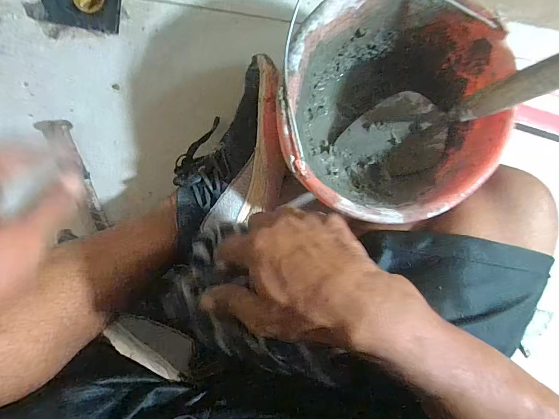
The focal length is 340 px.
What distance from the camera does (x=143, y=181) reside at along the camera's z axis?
48.6 centimetres

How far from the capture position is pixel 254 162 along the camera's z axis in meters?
0.394

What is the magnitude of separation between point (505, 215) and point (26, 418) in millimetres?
482

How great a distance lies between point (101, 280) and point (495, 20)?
1.541 feet

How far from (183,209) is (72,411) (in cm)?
21.9

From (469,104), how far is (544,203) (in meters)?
0.128

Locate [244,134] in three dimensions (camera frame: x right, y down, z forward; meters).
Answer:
(-0.039, -0.086, 0.393)

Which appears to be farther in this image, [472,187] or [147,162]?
[147,162]

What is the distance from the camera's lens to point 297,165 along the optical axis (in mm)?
321

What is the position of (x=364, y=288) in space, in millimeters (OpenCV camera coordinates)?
(56, 51, 217)

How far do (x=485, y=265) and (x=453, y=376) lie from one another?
0.157 meters

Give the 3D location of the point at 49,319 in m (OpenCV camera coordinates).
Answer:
(-0.200, 0.096, 0.312)

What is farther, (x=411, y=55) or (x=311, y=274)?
(x=411, y=55)

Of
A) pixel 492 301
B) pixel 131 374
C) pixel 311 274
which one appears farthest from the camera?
pixel 131 374

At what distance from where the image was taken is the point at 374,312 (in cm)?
21.0

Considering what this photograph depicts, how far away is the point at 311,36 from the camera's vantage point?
33.1cm

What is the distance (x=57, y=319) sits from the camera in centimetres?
31.7

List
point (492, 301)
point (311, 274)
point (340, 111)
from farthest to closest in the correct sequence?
point (340, 111) > point (492, 301) > point (311, 274)

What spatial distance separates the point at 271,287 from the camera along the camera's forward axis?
231mm

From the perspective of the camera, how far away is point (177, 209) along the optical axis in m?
0.412

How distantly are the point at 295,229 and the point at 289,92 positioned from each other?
5.72 inches

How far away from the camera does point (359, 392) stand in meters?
0.329

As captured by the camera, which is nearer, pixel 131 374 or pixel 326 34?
pixel 326 34
